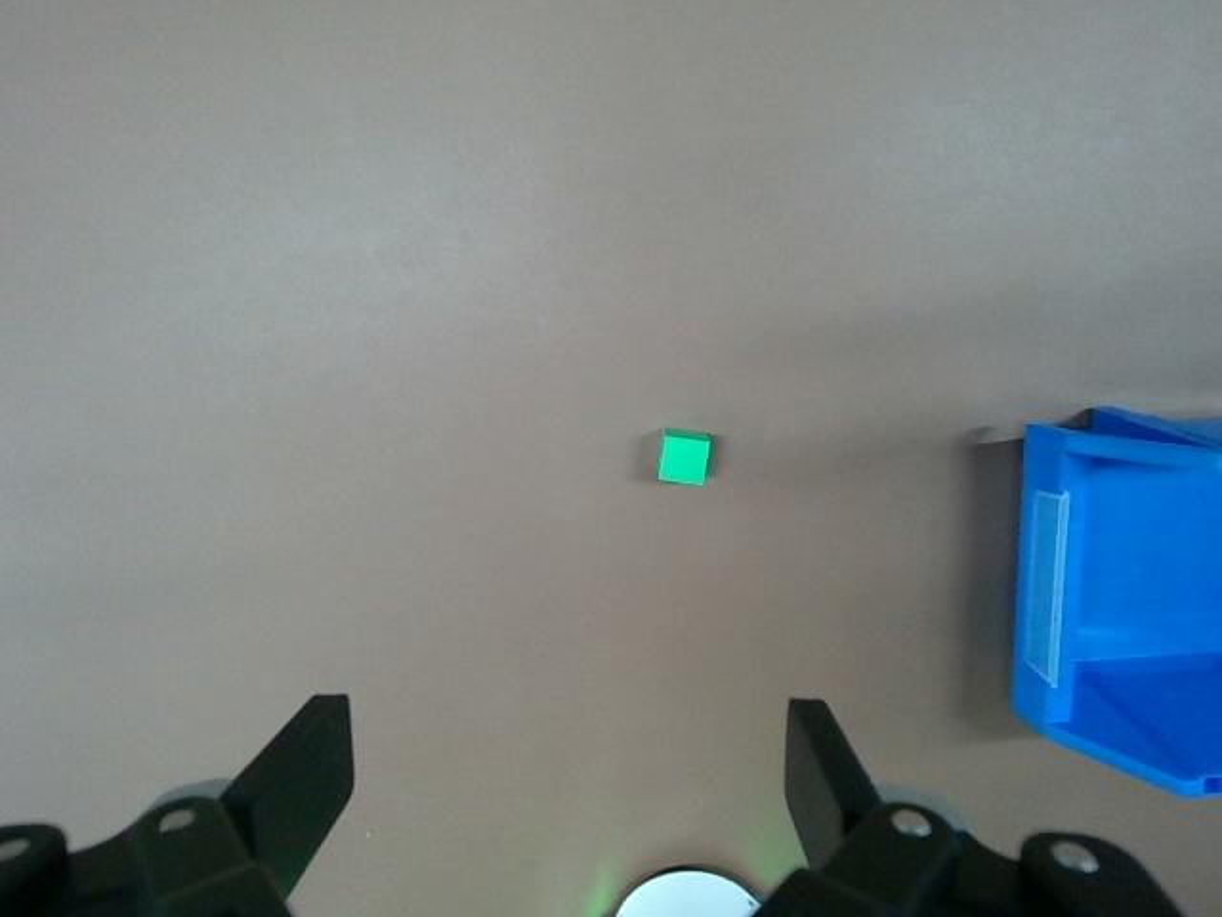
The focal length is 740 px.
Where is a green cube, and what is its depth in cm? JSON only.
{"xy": [684, 447], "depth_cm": 56.9}
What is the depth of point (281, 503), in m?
0.609
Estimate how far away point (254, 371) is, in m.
0.584
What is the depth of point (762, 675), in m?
0.630
